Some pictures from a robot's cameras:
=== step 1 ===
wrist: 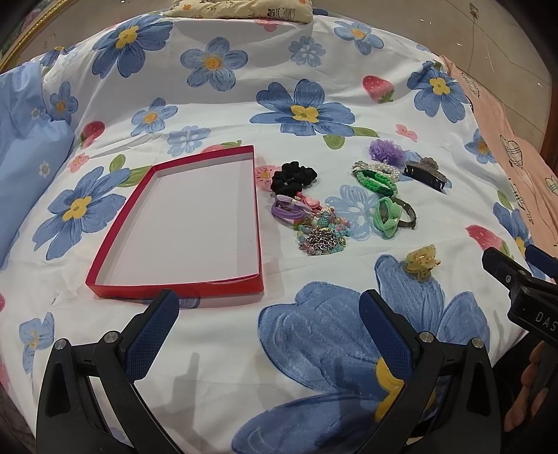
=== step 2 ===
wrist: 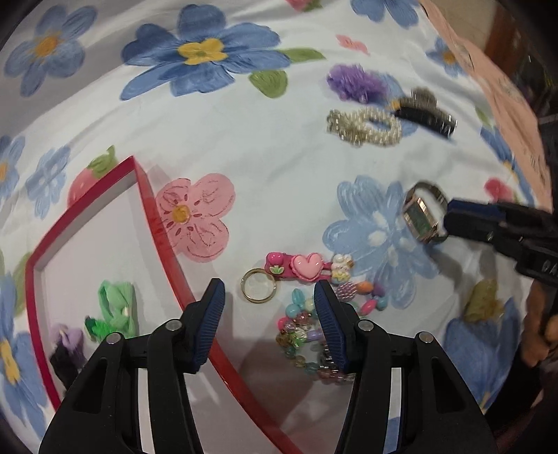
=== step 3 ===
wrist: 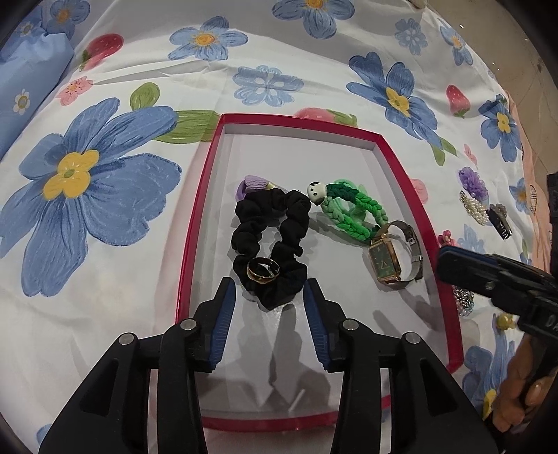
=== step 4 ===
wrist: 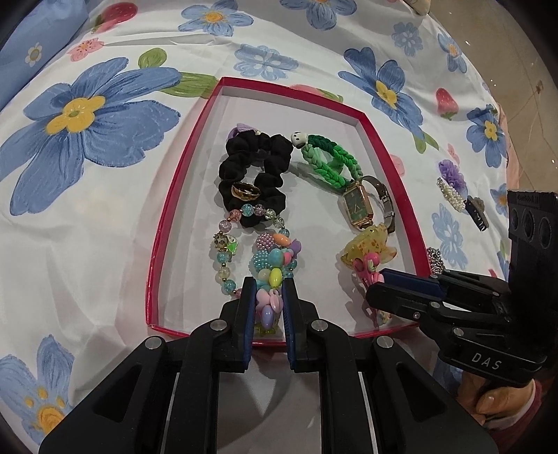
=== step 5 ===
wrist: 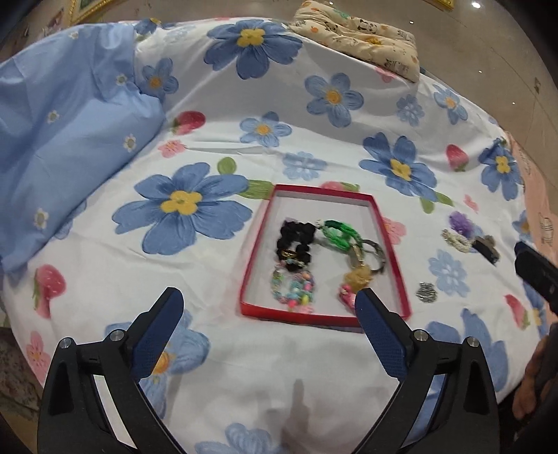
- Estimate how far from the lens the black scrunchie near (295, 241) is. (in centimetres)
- 33.2 centimetres
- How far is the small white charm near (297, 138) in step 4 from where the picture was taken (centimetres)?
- 17.6 centimetres
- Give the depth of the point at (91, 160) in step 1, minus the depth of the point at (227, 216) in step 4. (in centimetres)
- 27.1 centimetres
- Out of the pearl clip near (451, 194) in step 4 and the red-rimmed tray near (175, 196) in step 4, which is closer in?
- the red-rimmed tray
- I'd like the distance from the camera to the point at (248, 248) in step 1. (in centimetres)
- 23.8 centimetres
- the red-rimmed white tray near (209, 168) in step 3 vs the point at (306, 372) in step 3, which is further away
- the red-rimmed white tray near (209, 168) in step 3
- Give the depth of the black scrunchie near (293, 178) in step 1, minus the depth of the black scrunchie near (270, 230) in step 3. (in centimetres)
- 14.4 centimetres
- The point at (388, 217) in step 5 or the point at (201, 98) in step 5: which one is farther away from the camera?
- the point at (201, 98) in step 5
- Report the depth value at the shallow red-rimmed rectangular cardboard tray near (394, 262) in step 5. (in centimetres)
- 28.0 centimetres
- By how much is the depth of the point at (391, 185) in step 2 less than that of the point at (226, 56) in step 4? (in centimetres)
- 10.6 centimetres
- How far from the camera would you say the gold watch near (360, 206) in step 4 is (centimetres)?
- 17.4 centimetres
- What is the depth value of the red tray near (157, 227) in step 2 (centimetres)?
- 14.1 centimetres
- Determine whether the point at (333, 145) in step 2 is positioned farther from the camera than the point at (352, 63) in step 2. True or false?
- false
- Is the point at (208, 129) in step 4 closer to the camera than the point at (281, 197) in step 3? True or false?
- false
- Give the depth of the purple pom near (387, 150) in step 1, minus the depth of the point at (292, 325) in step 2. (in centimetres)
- 23.9 centimetres
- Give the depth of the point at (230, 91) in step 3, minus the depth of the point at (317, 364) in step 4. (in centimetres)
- 21.1 centimetres
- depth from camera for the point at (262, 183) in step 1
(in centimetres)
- 33.3 centimetres
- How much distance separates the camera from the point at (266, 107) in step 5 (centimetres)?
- 54.7 centimetres
